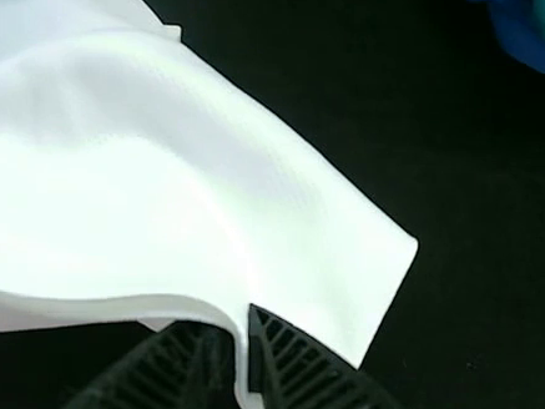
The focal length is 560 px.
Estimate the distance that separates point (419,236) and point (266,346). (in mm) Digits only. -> 106
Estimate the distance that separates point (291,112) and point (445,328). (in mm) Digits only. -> 97
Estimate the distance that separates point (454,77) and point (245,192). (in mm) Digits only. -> 101
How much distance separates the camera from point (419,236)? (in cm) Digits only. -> 20.3
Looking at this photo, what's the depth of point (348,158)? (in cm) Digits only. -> 20.1
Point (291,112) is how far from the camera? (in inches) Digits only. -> 7.8
